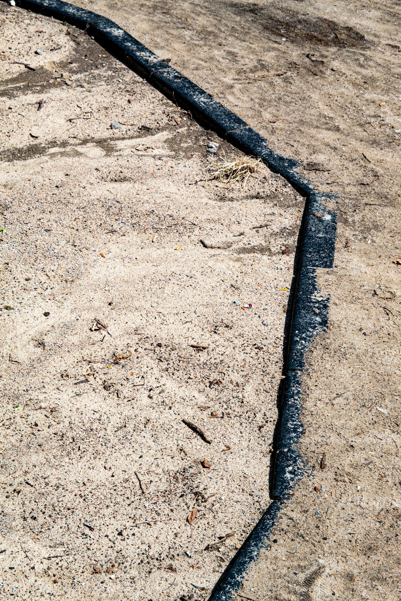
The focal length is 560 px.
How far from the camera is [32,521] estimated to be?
237 centimetres

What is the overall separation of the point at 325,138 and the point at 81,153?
1951 millimetres

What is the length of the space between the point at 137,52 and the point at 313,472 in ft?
14.4

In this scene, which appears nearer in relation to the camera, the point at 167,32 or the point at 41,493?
the point at 41,493

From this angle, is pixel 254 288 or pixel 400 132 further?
pixel 400 132

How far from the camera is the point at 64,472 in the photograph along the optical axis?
2.52m

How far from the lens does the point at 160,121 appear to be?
4738mm

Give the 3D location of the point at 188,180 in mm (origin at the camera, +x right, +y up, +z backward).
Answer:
(-87, 897, -4168)

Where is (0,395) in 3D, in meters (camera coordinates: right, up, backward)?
(-1.00, -0.48, -2.80)

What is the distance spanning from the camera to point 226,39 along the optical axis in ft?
19.0

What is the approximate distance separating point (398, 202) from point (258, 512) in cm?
251

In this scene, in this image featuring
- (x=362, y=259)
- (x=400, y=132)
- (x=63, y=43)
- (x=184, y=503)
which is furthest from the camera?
(x=63, y=43)

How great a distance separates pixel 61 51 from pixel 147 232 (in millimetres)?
2848

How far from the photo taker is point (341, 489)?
7.95ft

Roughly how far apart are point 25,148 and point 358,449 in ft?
10.9

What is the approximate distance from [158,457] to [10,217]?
203 cm

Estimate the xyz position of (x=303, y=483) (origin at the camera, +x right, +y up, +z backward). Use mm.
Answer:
(451, -803, -2451)

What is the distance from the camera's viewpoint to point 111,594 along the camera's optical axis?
2156 millimetres

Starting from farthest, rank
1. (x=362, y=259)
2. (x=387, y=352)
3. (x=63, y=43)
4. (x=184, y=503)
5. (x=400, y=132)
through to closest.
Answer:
(x=63, y=43) → (x=400, y=132) → (x=362, y=259) → (x=387, y=352) → (x=184, y=503)

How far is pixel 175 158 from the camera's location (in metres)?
4.37

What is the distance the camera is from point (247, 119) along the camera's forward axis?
15.4ft

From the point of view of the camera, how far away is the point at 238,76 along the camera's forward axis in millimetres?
5234
